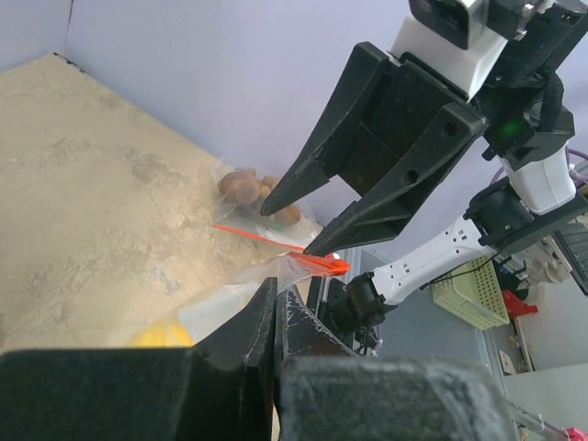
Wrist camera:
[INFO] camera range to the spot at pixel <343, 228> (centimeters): 21.5
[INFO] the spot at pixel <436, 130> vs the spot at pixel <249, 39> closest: spot at pixel <436, 130>
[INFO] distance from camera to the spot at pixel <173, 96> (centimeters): 80.5
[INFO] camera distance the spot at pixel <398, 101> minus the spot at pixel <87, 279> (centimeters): -29.5
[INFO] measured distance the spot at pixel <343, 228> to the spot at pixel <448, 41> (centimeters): 11.9
